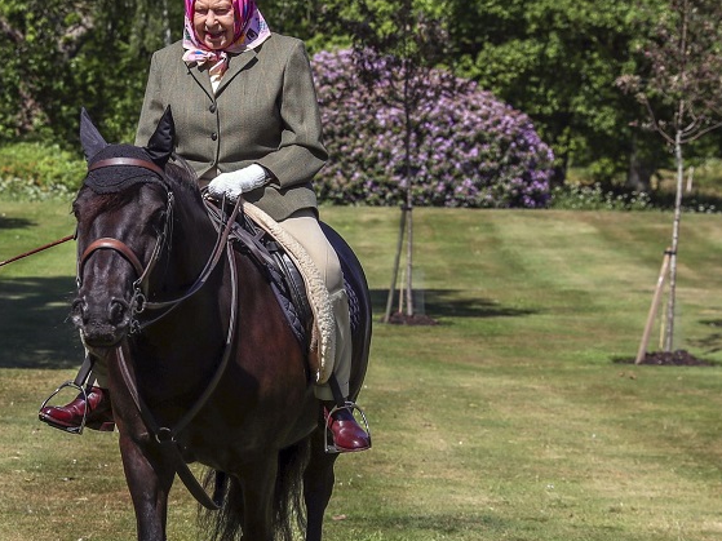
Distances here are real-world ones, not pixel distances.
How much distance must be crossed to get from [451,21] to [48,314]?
35353mm

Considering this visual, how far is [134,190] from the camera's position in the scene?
6.35 metres

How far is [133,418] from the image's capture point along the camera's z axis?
7.00 m

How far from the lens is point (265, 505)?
792cm

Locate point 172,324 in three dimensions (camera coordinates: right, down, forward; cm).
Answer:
(-82, 24, 680)

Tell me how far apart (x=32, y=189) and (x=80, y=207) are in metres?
51.5

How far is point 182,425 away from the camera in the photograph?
7.08 meters

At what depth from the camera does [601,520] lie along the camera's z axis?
44.3 feet

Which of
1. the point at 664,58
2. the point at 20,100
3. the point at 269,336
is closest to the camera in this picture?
the point at 269,336

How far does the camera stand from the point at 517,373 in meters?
24.5

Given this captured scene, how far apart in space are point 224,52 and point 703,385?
1691 centimetres

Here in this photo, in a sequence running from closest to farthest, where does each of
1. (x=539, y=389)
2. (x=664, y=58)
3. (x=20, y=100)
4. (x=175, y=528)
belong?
(x=175, y=528) < (x=539, y=389) < (x=664, y=58) < (x=20, y=100)

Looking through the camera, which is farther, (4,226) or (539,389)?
(4,226)

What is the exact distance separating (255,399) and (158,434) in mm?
633

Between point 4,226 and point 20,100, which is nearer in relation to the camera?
point 4,226

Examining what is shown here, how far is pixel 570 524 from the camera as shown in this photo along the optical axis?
13.2 m

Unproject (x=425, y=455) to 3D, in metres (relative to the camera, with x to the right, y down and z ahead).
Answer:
(0.68, 1.94, 16.51)

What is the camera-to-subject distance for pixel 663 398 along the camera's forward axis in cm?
2216

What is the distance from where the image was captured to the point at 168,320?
6.78 m

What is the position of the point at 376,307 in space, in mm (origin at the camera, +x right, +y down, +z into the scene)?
(340, 832, 34889)

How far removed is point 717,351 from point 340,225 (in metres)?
21.3

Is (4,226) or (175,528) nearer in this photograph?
(175,528)

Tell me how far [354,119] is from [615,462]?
118ft
